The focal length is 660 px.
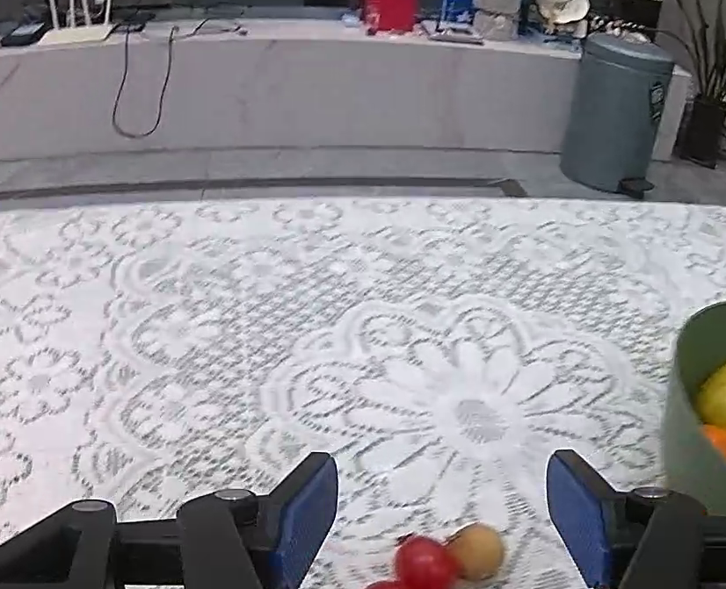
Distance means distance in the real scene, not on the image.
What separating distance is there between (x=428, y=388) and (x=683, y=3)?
202.5 cm

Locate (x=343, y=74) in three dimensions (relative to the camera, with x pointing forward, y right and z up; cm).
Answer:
(165.5, -6.0, 57.6)

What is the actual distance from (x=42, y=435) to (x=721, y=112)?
216.9cm

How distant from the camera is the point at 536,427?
0.370 m

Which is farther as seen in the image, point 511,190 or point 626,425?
point 511,190

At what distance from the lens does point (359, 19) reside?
178.9 cm

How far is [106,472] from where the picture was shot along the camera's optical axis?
321 mm

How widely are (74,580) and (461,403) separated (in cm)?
32.3

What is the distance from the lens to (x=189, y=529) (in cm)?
9.5

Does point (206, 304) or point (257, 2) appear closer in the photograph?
point (206, 304)

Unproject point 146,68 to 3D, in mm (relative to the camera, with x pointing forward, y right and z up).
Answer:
(1563, -570, 578)

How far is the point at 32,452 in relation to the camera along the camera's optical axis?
1.066ft

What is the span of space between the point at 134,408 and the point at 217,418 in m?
0.051

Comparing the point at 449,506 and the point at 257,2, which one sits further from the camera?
the point at 257,2

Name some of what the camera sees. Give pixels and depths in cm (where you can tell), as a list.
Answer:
- white lace cloth (263,339)
- small tan fruit (478,549): 27.5 cm

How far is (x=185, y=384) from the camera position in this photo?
38.5 centimetres

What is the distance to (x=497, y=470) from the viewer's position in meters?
0.341

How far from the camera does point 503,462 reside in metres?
0.346
